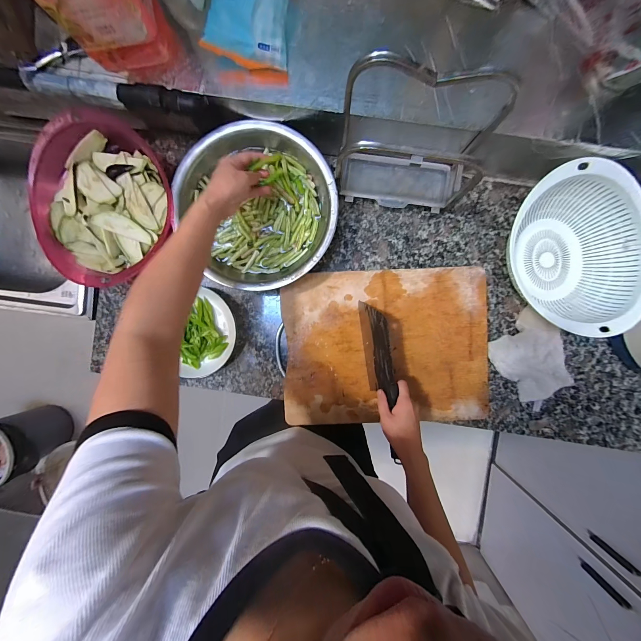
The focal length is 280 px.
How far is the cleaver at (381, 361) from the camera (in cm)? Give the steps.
Opposite edges: (372, 306), (390, 409)
True size ≈ 18.8 cm
Apparent size = √((390 - 372)² + (409 - 306)²) = 105 px
Distance = focal length × true size / apparent size = 280 × 18.8 / 105 = 50.1 cm
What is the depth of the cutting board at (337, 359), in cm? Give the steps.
Opposite edges: (286, 346), (487, 346)
True size ≈ 38.8 cm
Apparent size = 487 - 286 = 201 px
Distance = focal length × true size / apparent size = 280 × 38.8 / 201 = 54.0 cm
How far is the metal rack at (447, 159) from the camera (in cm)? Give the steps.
Opposite edges: (346, 82), (513, 108)
True size ≈ 26.4 cm
Apparent size = √((513 - 346)² + (108 - 82)²) = 169 px
Distance = focal length × true size / apparent size = 280 × 26.4 / 169 = 43.7 cm
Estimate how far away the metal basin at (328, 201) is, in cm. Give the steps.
Opposite edges: (254, 119), (254, 292)
True size ≈ 30.9 cm
Apparent size = 292 - 119 = 173 px
Distance = focal length × true size / apparent size = 280 × 30.9 / 173 = 50.0 cm
